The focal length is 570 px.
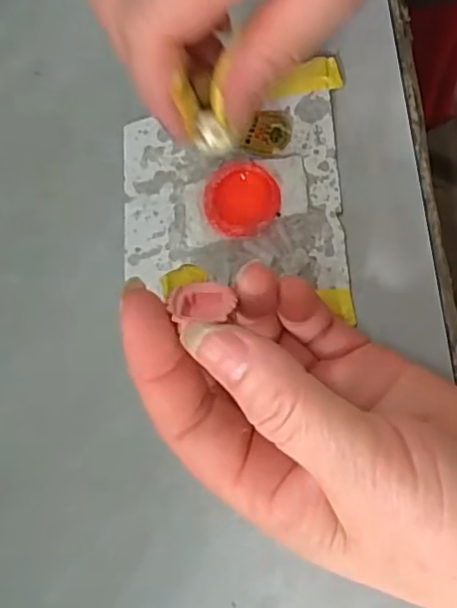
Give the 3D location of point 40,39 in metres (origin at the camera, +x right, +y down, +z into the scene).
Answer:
(-0.082, -0.123, 0.273)

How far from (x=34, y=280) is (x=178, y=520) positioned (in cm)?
11.2

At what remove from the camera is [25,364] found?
0.247 m

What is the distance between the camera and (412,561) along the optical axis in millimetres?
151

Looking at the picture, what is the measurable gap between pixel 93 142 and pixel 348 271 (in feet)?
0.407

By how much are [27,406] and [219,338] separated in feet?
0.363

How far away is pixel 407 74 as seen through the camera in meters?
0.236

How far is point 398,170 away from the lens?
22.7cm

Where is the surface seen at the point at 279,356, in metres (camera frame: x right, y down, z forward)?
(0.016, 0.013, 0.159)

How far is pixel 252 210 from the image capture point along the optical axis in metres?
0.227

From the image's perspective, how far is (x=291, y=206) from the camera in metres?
0.228

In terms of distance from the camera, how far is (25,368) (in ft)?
0.808

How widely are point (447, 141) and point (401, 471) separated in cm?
30.4

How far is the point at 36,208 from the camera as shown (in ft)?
0.850

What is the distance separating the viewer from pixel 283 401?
0.154 meters

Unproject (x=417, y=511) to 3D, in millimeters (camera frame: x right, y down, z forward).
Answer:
(50, 53, 145)

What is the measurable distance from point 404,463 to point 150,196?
0.152 metres
